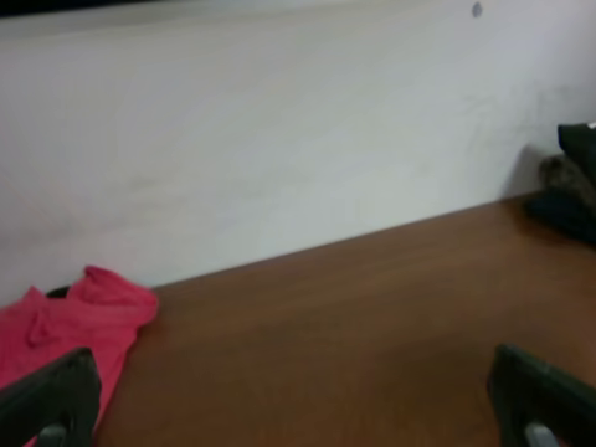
the white wall at (270, 148) distance from viewpoint: 58.9 cm
the surface at (140, 399) observed depth: 44.2 cm
the surface at (145, 56) observed depth: 49.4 cm
the surface at (407, 311) range from camera: 52.1 cm
closer: the surface at (491, 230) or the surface at (26, 60): the surface at (26, 60)
true distance the surface at (260, 344) to the white wall at (270, 148): 27.5 cm
